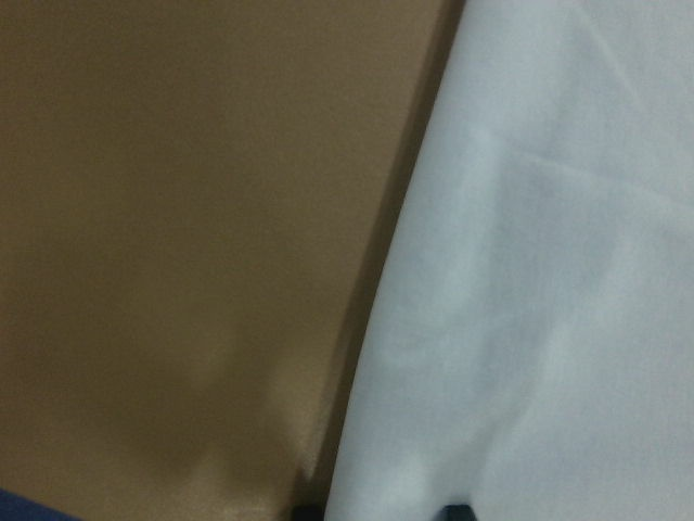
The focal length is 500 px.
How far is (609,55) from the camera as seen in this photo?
0.170m

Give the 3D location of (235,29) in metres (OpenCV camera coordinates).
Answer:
(-0.033, -0.070, 0.150)

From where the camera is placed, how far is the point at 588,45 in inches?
6.62

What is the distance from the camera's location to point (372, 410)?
16.7 cm

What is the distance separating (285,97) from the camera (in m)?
0.155

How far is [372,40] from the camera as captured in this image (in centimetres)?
15.8

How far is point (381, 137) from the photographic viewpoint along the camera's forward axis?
6.40 inches

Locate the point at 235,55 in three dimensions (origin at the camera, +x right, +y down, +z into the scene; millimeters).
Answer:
(-33, -62, 151)

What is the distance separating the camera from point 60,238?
147 millimetres

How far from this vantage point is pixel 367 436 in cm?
16.7

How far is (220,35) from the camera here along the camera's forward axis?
14.9cm

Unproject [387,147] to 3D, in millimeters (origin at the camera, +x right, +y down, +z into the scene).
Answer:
(13, -38, 163)
